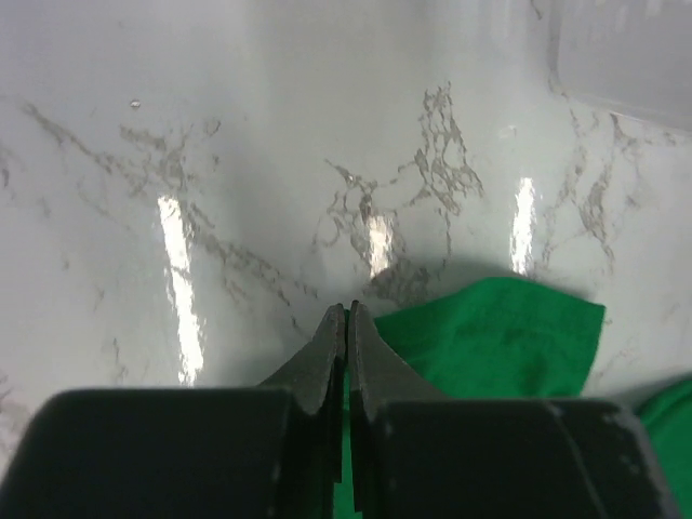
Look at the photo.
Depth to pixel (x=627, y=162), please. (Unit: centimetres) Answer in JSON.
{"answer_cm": 19}

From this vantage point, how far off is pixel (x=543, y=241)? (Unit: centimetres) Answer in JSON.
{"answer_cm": 19}

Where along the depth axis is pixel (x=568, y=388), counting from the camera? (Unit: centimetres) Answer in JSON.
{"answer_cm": 20}

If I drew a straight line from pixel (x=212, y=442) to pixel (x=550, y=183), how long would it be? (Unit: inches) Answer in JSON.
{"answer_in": 7}

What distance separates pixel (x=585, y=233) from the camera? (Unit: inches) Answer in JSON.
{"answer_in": 8}

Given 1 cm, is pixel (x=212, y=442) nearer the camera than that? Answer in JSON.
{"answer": false}

